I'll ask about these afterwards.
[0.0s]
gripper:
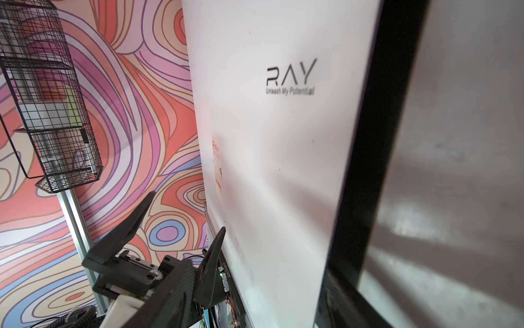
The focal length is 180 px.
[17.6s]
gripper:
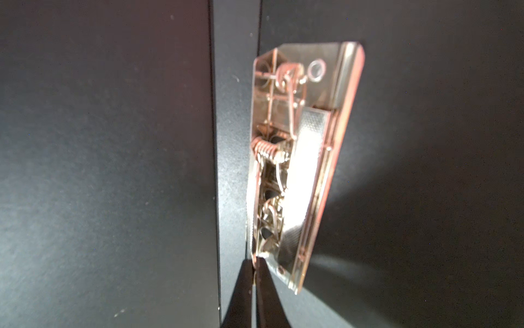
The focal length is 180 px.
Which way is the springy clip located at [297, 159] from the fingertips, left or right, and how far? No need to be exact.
18 millimetres to the right.
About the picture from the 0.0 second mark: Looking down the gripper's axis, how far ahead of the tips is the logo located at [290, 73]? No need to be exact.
Approximately 32 millimetres.
